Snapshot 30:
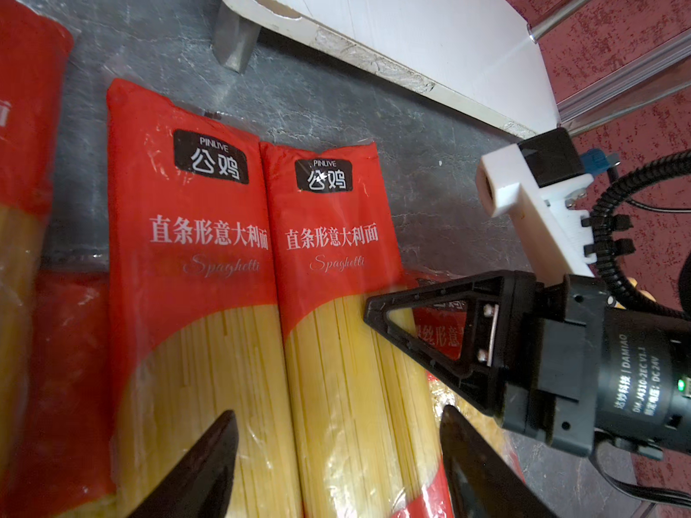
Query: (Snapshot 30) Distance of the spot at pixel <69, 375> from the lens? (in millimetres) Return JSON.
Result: {"estimate_mm": 105}
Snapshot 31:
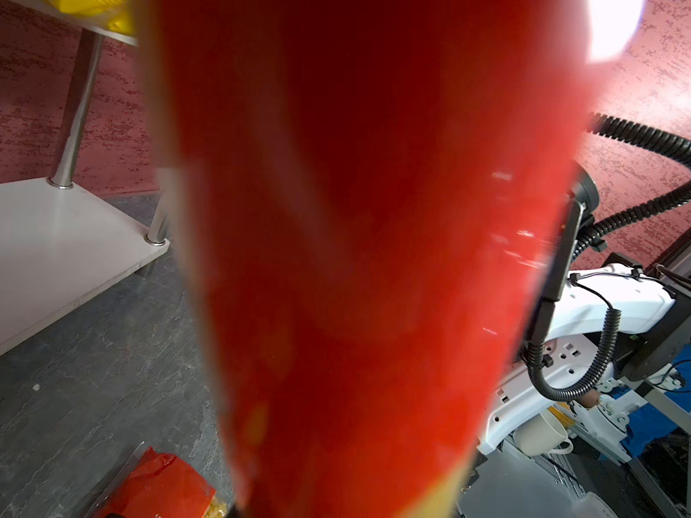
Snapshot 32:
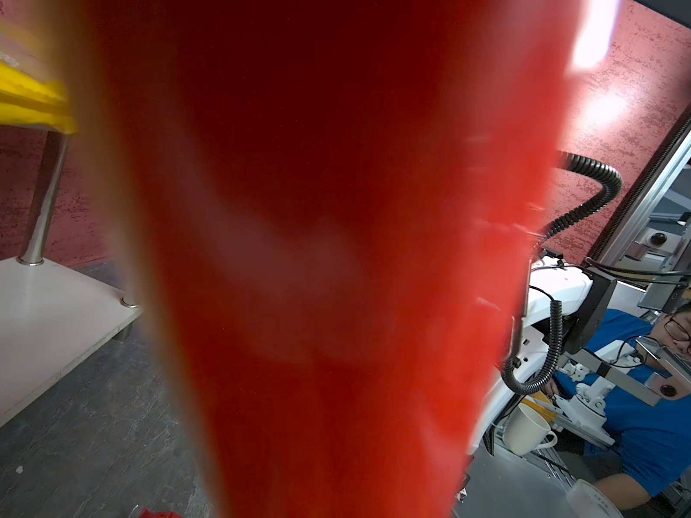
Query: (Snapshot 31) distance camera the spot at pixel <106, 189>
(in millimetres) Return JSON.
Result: {"estimate_mm": 612}
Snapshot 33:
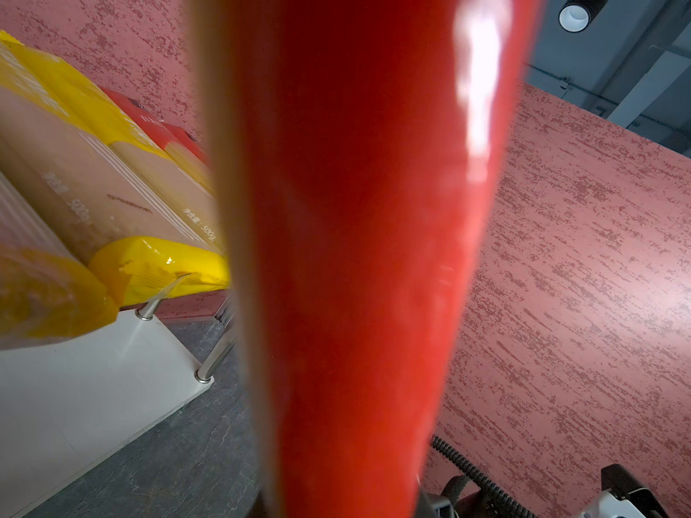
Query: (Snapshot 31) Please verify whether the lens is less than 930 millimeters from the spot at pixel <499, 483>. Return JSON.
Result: {"estimate": true}
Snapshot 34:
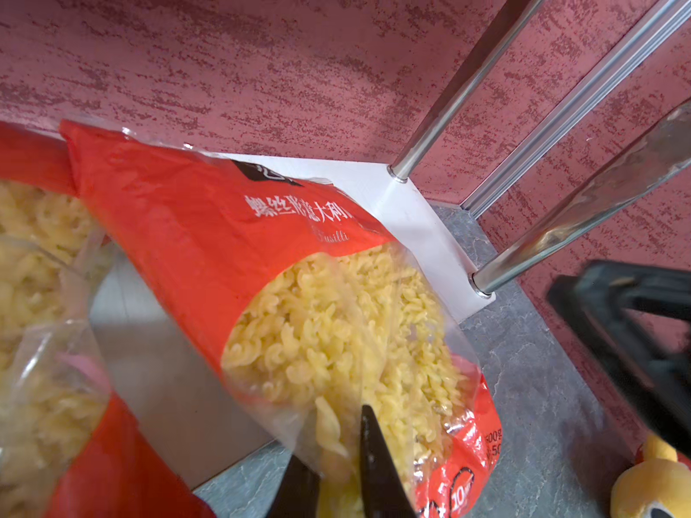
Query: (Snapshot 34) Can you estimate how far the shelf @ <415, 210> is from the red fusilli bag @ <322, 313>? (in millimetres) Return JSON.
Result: {"estimate_mm": 268}
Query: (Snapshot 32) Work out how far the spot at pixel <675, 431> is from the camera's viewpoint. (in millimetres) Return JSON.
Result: {"estimate_mm": 981}
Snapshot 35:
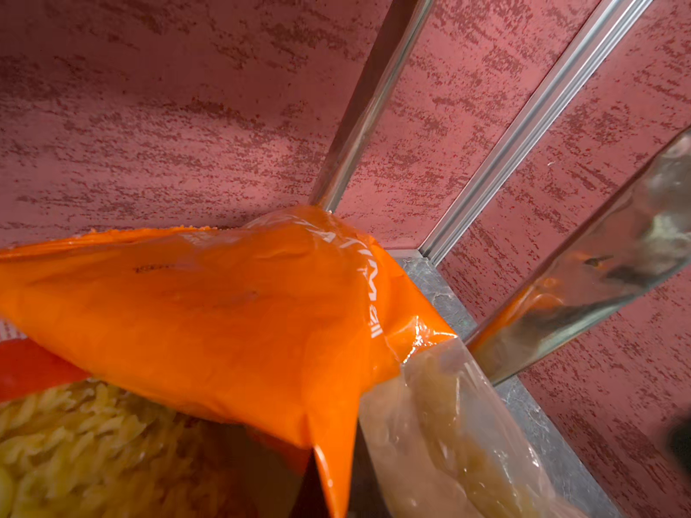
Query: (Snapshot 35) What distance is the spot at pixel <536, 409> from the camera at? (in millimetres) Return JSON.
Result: {"estimate_mm": 358}
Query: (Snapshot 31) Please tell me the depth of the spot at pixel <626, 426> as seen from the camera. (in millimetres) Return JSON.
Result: {"estimate_mm": 1082}
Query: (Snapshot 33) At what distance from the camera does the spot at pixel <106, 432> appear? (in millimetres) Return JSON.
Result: {"estimate_mm": 351}
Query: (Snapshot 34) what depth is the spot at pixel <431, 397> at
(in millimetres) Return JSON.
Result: {"estimate_mm": 144}
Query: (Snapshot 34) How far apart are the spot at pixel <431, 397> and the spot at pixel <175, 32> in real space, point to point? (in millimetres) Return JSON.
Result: {"estimate_mm": 320}
